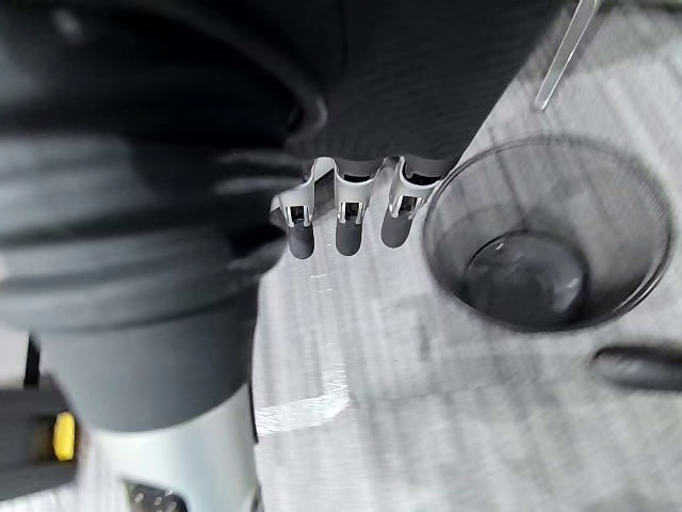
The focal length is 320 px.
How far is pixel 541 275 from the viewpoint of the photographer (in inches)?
20.00

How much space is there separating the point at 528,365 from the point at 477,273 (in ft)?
0.53

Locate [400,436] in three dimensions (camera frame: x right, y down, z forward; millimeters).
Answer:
(125, 295, 572)

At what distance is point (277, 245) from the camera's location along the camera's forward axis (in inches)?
2.50

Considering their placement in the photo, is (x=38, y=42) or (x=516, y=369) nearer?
(x=38, y=42)

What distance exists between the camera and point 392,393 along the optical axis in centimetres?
59.6

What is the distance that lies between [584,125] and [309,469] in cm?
79.8

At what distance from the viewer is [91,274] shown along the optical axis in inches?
1.75

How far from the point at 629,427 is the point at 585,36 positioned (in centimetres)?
62.8

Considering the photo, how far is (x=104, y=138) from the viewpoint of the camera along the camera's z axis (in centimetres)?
4.0

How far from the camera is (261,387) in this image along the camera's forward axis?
0.75m

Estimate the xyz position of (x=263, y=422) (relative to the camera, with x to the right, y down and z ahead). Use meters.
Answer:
(-0.149, 0.343, 0.725)

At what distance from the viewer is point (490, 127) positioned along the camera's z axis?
60.1 cm

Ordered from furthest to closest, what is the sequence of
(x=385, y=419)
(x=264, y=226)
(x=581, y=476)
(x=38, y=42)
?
(x=385, y=419) > (x=581, y=476) > (x=264, y=226) > (x=38, y=42)

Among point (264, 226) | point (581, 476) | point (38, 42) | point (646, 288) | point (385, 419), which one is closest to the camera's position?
point (38, 42)

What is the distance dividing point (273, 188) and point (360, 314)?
2.020 ft

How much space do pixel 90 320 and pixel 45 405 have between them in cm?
127.7

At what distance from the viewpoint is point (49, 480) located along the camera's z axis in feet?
2.99

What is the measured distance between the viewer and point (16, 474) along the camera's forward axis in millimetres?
845

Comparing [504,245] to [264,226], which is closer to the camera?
[264,226]

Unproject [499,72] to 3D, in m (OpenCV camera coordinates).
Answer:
(0.035, -0.041, 0.066)

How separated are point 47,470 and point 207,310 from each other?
1.30 meters

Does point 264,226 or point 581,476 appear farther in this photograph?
point 581,476
